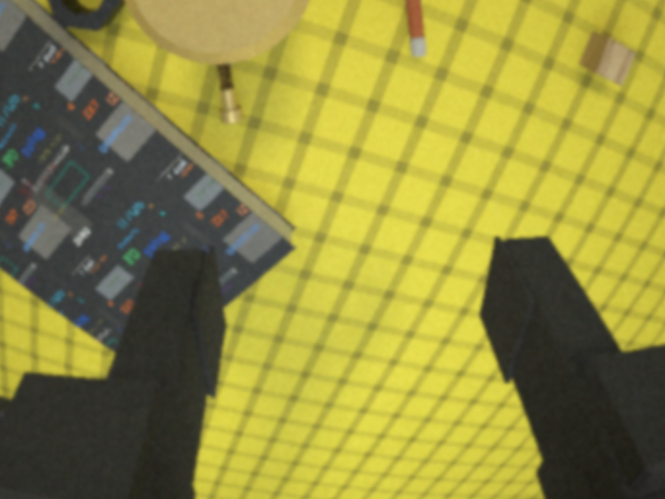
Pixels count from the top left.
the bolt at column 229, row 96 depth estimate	25.9 cm
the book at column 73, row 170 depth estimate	26.1 cm
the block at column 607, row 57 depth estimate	24.9 cm
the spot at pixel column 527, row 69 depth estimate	27.2 cm
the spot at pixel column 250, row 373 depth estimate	38.3 cm
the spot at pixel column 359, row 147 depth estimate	29.1 cm
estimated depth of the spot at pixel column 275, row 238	29.3 cm
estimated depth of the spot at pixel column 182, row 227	28.5 cm
